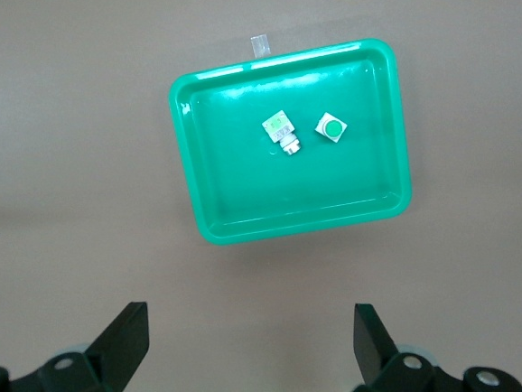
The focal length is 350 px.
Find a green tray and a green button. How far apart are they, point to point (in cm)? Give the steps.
Green tray: at (255, 192), depth ≈ 56.2 cm
Green button: at (332, 129), depth ≈ 51.9 cm
Offset across the image ≈ 15.1 cm
Depth offset = 56.2 - 51.9 = 4.3 cm
Straight-line distance = √(offset across the image² + depth offset²) = √(15.1² + 4.3²) = 15.7 cm
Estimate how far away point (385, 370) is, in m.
0.103
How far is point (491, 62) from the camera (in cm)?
50.9
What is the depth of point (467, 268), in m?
0.578
